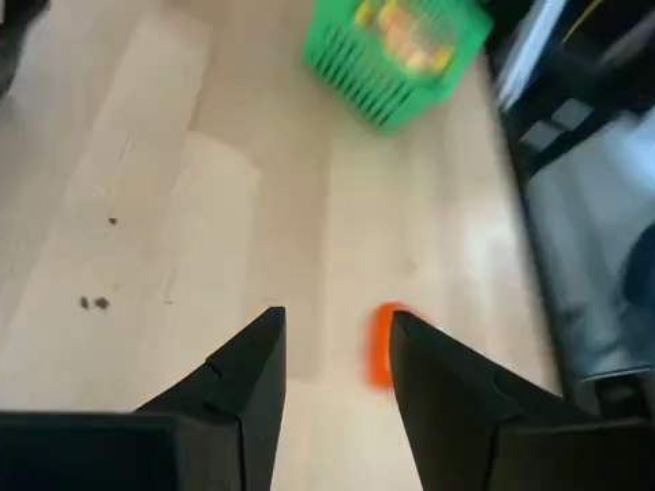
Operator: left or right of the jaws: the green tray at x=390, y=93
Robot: right
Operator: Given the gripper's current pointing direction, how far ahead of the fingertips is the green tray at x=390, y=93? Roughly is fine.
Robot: 0.24 m
